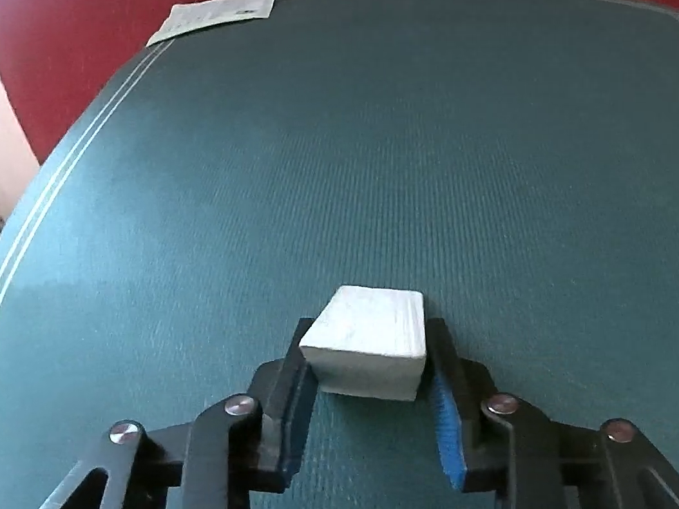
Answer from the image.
(1) Suppose the frame were flipped horizontally; would the white cube-like block at (367, 341) then be rightward of the paper slip?
Solution: no
(2) When passing the white cube-like block at (367, 341) over to the paper slip, does the object travel rightward in the photo?
Solution: no
(3) Is the claim 'the paper slip is nearer the camera than the white cube-like block at (367, 341)' false?
Solution: yes
(4) If the paper slip were put where the white cube-like block at (367, 341) is and the white cube-like block at (367, 341) where the paper slip is, would the white cube-like block at (367, 341) be moving toward the camera?
Solution: no
